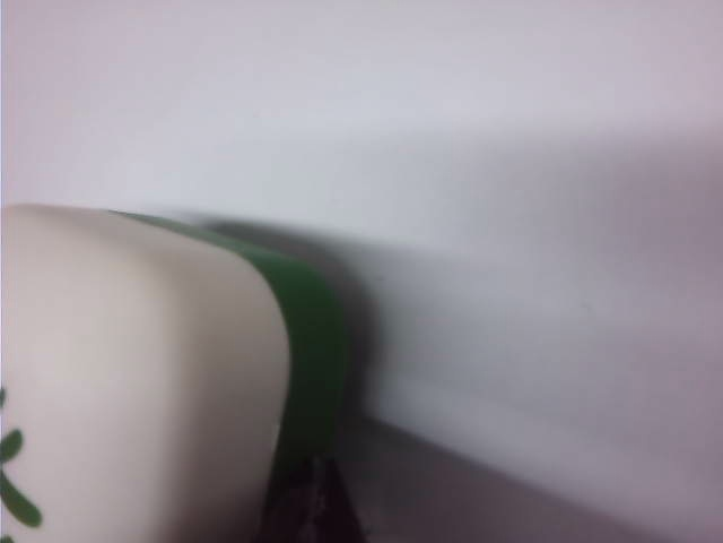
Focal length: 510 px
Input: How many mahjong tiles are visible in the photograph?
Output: There is one mahjong tile visible.
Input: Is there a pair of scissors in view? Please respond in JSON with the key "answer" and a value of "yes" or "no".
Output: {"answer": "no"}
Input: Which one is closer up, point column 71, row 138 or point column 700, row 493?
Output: point column 700, row 493
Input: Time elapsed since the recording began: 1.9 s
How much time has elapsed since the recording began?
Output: 1.9 seconds
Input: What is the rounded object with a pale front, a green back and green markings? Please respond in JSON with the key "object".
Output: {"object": "mahjong tile"}
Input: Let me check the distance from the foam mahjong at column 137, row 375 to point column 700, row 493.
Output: 9.8 cm
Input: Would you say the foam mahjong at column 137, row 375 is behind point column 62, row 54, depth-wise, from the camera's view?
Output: no
